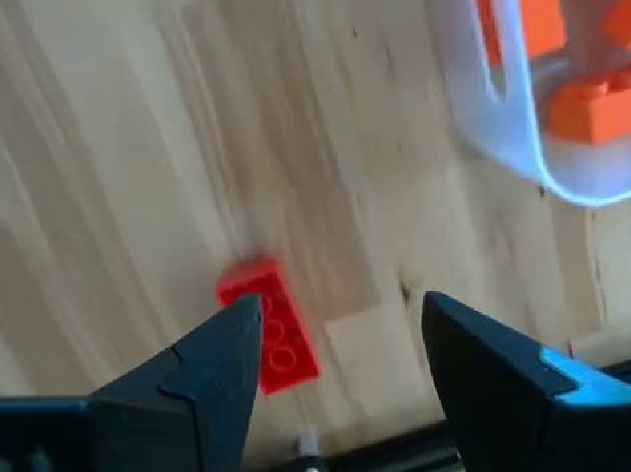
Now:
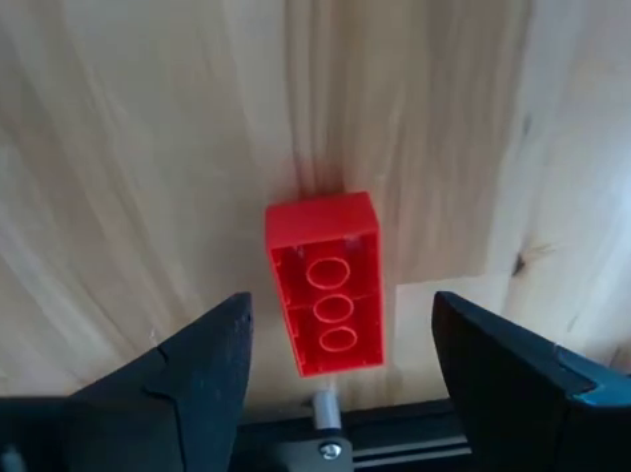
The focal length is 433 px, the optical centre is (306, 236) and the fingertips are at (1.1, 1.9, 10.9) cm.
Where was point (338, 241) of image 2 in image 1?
[260, 280]
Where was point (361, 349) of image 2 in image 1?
[300, 366]
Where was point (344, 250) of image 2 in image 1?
[266, 287]
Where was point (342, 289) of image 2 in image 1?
[272, 315]
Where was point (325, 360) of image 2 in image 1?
[277, 375]
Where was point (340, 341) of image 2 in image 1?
[283, 360]
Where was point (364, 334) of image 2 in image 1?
[297, 350]
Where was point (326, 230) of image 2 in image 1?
[253, 274]
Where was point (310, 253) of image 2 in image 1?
[246, 290]
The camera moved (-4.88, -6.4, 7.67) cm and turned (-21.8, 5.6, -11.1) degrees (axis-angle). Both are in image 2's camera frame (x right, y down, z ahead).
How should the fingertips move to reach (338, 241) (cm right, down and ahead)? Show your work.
Same point in image 1: (260, 280)
Lens distortion: small
Without the rotation = (260, 280) rotated by (21.8, -5.6, 11.1) degrees = (222, 97)
Parallax in y = 97 − 241 = -144 px
Pixels from centre = 97 − 236 = -139 px
Depth = (focal length × move down − pixels from centre × move ahead) ÷ parallax = (433 × (-6.4) − (-139) × 7.67) ÷ (-144) = (-2771.2 − (-1066.13)) ÷ (-144) = -1705.07 ÷ (-144) = 11.8 cm
Right of the camera = (x − centre x) × depth ÷ focal length = (338 − 306) × 11.8 ÷ 433 = 0.9 cm
Down from the camera = (y − centre y) × depth ÷ focal length = (241 − 236) × 11.8 ÷ 433 = 0.1 cm
Offset = (right, down, depth) − fingertips = (0.9, 0.1, 11.8) − (1.1, 1.9, 10.9) = (-0.2, -1.8, 0.9) cm
Is that point where the fingertips would close? maybe
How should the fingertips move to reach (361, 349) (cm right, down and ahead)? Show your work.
Same point in image 1: (300, 366)
Lens distortion: small
Without the rotation = (300, 366) rotated by (21.8, -5.6, 11.1) degrees = (250, 191)
Parallax in y = 191 − 349 = -158 px
Pixels from centre = 191 − 236 = -45 px
Depth = (focal length × move down − pixels from centre × move ahead) ÷ parallax = (433 × (-6.4) − (-45) × 7.67) ÷ (-158) = (-2771.2 − (-345.15)) ÷ (-158) = -2426.05 ÷ (-158) = 15.4 cm
Right of the camera = (x − centre x) × depth ÷ focal length = (361 − 306) × 15.4 ÷ 433 = 2.0 cm
Down from the camera = (y − centre y) × depth ÷ focal length = (349 − 236) × 15.4 ÷ 433 = 4.0 cm
Offset = (right, down, depth) − fingertips = (2.0, 4.0, 15.4) − (1.1, 1.9, 10.9) = (0.9, 2.1, 4.5) cm
Is that point where the fingertips would close? no
